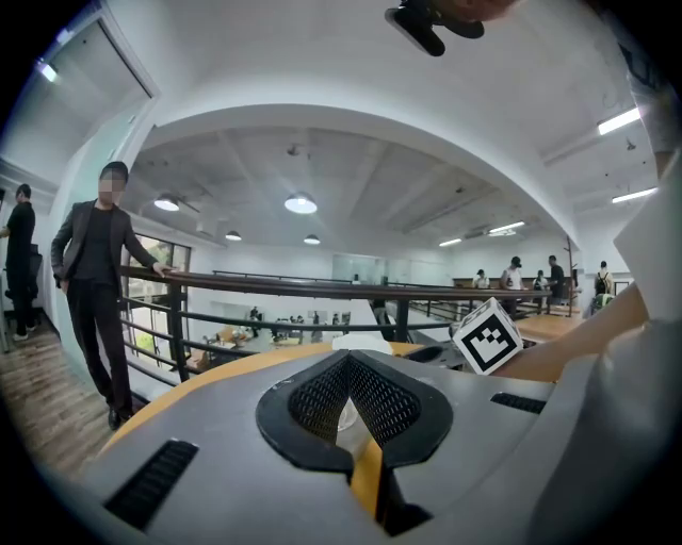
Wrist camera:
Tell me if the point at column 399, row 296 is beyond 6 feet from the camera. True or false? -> False
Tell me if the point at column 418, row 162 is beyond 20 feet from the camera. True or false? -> False
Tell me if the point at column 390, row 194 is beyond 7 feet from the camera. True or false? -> True
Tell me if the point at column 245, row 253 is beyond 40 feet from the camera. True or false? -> False
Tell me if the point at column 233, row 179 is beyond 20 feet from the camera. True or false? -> False
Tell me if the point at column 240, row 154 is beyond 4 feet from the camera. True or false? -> True
